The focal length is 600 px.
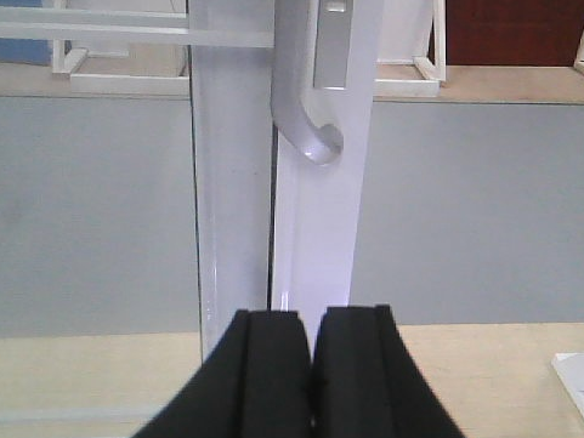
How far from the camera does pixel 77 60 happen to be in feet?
1.59

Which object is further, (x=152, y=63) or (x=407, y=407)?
(x=152, y=63)

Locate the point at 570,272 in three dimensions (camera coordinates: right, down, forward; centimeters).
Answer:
(79.2, 15.2, 169.5)

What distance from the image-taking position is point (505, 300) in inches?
61.87

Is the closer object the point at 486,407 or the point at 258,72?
the point at 258,72

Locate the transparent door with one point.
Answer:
(318, 174)

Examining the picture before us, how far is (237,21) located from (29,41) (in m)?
0.17

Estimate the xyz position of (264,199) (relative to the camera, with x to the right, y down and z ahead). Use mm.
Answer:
(-25, -18, 548)

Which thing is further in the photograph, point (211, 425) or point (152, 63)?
point (152, 63)

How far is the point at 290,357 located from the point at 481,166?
2.27 metres

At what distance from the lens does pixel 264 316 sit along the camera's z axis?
11.0 cm

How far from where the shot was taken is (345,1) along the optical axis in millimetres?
452

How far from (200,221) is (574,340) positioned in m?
1.20

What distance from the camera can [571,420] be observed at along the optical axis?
1244mm

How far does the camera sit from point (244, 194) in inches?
21.48

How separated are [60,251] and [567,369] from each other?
44.65 inches

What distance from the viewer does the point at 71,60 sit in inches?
19.04

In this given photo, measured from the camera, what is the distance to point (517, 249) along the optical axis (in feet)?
5.84
